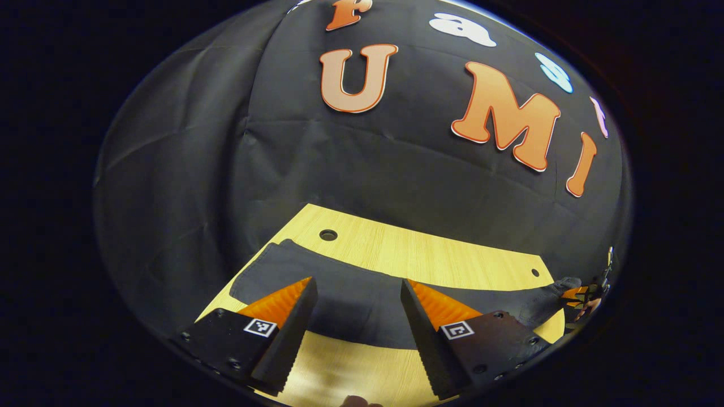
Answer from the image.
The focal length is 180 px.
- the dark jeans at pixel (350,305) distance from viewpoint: 29.6 cm.
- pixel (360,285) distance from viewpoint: 34.4 cm.
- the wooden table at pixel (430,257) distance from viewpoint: 51.0 cm.
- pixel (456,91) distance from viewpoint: 35.3 cm.
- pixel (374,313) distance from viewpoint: 28.6 cm.
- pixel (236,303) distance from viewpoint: 23.5 cm.
